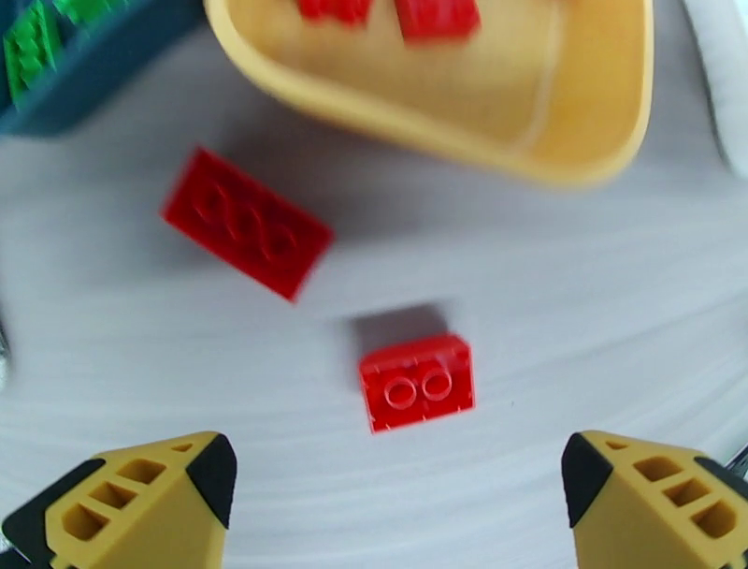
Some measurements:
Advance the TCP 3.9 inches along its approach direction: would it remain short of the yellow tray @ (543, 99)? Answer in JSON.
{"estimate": true}
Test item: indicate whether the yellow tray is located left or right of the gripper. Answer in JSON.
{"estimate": "right"}
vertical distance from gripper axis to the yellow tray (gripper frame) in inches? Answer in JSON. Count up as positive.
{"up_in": 3.3}
